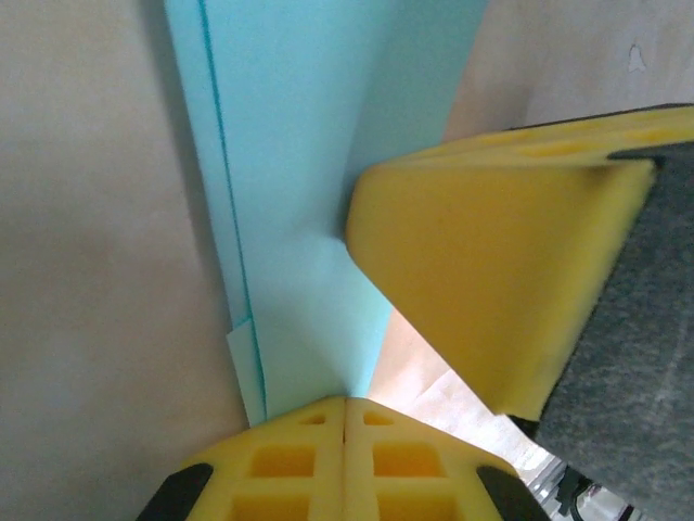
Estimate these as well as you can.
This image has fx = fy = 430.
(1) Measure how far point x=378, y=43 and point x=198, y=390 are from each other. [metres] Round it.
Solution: approx 0.06m
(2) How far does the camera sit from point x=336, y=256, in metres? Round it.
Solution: About 0.07m.
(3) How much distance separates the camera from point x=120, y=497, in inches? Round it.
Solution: Somewhere near 3in.
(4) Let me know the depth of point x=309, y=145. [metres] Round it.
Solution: Around 0.06m.
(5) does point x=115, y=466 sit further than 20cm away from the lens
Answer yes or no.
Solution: No.
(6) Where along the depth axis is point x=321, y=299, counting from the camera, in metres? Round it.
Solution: It's roughly 0.08m from the lens.
